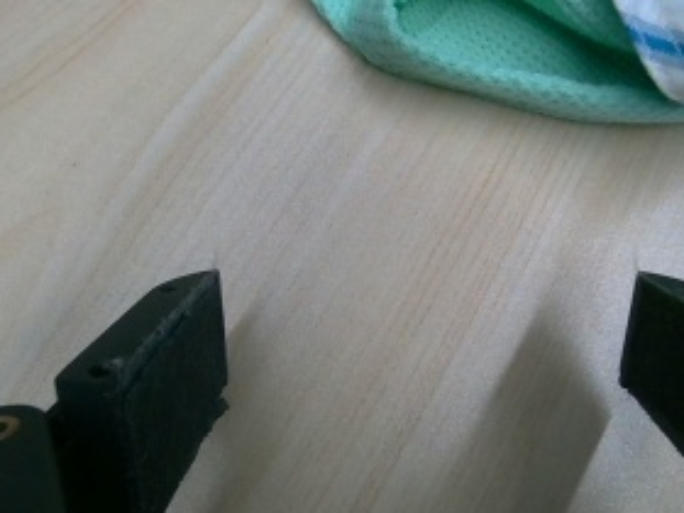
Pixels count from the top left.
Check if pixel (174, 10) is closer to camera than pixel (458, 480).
No.
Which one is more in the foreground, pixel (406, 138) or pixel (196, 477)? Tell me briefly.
Going with pixel (196, 477).
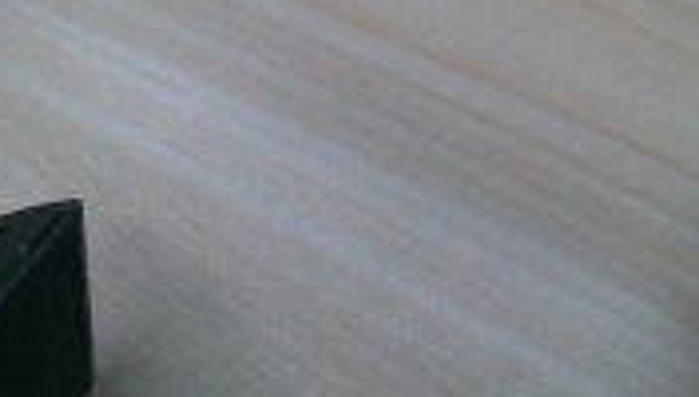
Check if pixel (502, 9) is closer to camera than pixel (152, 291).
No.
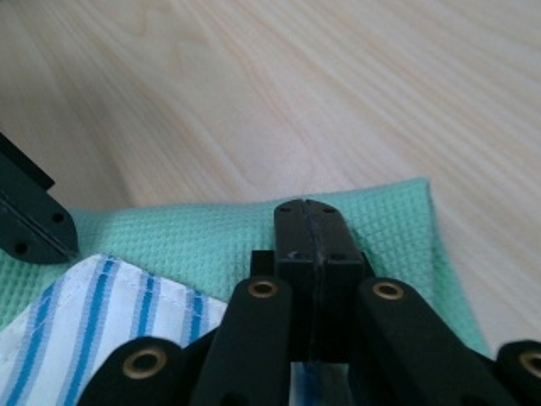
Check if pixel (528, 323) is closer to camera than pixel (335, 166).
Yes.
